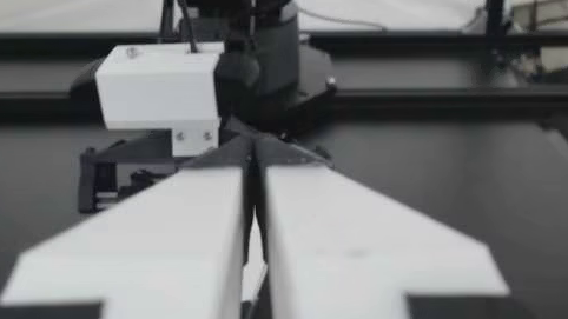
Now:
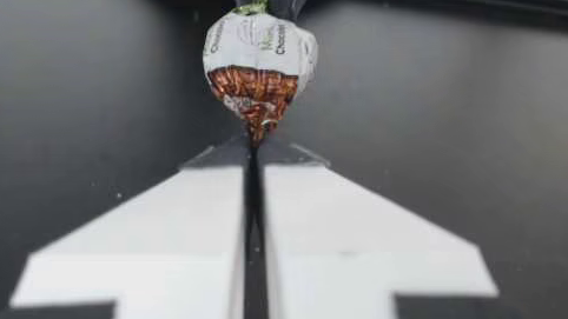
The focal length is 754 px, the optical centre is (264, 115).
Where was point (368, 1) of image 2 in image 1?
[356, 121]
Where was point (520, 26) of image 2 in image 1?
[480, 120]
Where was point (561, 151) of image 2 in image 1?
[520, 207]
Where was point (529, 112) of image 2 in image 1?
[493, 183]
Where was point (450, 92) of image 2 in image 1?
[429, 178]
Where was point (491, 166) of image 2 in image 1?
[466, 226]
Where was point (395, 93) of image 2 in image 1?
[385, 186]
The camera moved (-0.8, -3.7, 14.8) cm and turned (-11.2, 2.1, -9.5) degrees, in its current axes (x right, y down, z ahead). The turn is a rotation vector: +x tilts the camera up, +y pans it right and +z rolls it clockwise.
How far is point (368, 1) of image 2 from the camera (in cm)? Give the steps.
In image 1: (356, 121)
Lens distortion: small
Without the rotation = (356, 121) rotated by (11.2, -2.1, 9.5) degrees = (339, -14)
Parallax in x = 339 − 368 = -29 px
Pixels from centre = 339 − 264 = 75 px
Depth = (focal length × move right − pixels from centre × move ahead) / parallax = (754 × (-0.8) − 75 × 14.8) / (-29) = (-603.2 − 1110) / (-29) = -1713.2 / (-29) = 59.1 cm
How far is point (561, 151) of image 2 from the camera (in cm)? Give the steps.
In image 1: (520, 207)
Lens distortion: small
Without the rotation = (520, 207) rotated by (11.2, -2.1, 9.5) degrees = (481, 97)
Parallax in x = 481 − 561 = -80 px
Pixels from centre = 481 − 264 = 217 px
Depth = (focal length × move right − pixels from centre × move ahead) / parallax = (754 × (-0.8) − 217 × 14.8) / (-80) = (-603.2 − 3211.6) / (-80) = -3814.8 / (-80) = 47.7 cm
